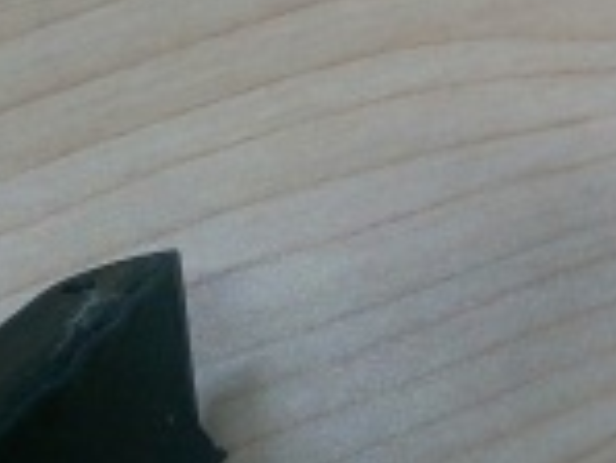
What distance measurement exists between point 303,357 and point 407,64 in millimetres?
44

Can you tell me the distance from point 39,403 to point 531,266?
2.30 inches

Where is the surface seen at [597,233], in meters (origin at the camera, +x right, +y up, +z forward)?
(0.036, 0.000, 0.107)

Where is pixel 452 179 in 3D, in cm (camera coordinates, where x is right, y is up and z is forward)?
(1.9, 0.7, 11.4)

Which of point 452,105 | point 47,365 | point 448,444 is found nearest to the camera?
point 47,365

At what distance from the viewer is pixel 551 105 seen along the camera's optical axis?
0.117 meters

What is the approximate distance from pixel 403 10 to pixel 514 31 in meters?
0.016

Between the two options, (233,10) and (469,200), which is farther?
(233,10)

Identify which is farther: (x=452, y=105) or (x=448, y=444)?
(x=452, y=105)

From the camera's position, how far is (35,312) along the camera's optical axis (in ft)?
0.280

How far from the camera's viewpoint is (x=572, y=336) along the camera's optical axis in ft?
0.331

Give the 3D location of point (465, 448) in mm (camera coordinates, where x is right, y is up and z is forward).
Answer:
(17, -24, 98)

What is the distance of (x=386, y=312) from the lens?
10.7 cm

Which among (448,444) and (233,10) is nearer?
(448,444)

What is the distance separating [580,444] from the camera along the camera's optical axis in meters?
0.095

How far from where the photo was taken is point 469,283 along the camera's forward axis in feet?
0.351

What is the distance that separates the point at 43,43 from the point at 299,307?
0.187 ft

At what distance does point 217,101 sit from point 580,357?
0.060 m

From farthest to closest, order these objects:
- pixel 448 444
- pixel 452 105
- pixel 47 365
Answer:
pixel 452 105 > pixel 448 444 > pixel 47 365

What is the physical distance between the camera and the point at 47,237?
12.2 centimetres

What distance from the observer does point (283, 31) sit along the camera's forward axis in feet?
0.430

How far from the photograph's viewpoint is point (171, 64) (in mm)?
132
